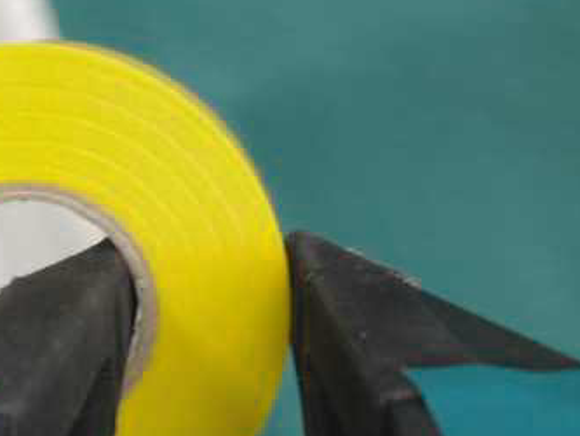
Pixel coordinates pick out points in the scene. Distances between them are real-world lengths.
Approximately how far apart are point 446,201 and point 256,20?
59 millimetres

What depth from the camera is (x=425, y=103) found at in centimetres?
24.5

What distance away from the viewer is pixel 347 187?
24.7 cm

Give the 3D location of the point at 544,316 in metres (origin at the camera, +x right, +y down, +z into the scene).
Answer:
(0.053, 0.021, 0.240)

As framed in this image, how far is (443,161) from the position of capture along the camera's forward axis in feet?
0.802

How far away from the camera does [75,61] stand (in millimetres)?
134

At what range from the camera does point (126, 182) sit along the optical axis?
138mm

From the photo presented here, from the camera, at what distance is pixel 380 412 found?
0.094 metres

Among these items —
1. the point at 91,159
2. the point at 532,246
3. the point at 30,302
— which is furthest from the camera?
the point at 532,246

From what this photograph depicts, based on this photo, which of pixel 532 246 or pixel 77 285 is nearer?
pixel 77 285

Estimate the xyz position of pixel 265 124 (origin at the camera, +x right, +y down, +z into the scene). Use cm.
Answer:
(-0.5, -2.1, 25.0)

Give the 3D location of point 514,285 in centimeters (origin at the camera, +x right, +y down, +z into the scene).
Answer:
(4.7, 1.4, 24.1)

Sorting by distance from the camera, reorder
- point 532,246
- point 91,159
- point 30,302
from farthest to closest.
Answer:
1. point 532,246
2. point 91,159
3. point 30,302

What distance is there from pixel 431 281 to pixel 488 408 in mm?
150

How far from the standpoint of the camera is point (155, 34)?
25.5 centimetres

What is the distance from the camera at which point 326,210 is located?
0.812 ft

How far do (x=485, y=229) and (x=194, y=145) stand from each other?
0.118 metres

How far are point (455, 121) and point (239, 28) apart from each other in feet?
0.172

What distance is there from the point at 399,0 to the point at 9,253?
0.349 ft

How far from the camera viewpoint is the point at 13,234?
25.6 centimetres

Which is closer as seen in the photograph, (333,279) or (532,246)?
(333,279)

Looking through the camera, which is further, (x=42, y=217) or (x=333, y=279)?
(x=42, y=217)

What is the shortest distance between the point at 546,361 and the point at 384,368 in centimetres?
1.6
